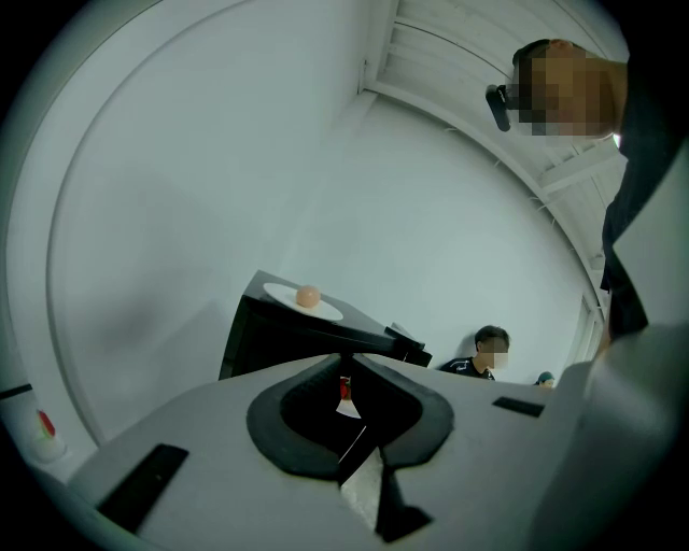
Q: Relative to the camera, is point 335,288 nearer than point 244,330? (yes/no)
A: no
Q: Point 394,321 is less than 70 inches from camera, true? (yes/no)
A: yes
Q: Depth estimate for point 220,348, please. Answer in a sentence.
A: In this image, the depth of point 220,348 is roughly 26.7 inches.
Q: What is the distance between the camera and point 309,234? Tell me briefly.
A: The camera depth at point 309,234 is 38.0 inches.
